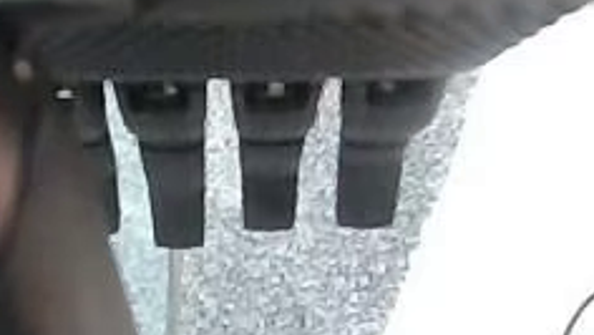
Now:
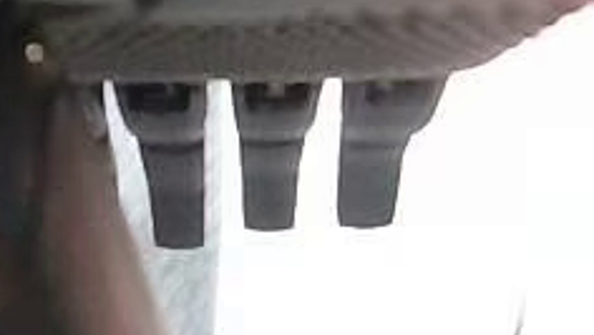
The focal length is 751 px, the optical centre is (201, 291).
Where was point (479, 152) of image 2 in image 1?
out of view
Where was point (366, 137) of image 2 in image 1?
on the gripper
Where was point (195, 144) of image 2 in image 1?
on the gripper
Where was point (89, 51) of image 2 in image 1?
on the gripper
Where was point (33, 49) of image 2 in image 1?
on the gripper
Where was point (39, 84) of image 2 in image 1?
on the gripper
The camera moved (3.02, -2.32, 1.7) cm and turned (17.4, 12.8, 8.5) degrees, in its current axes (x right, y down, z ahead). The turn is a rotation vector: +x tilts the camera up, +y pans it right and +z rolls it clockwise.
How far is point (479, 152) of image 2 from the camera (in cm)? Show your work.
In image 1: out of view, so can't triangulate
Estimated depth ≈ 63.2 cm
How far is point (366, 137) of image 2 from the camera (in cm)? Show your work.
In image 1: it moves with the camera, so can't triangulate
Estimated depth ≈ 13.5 cm
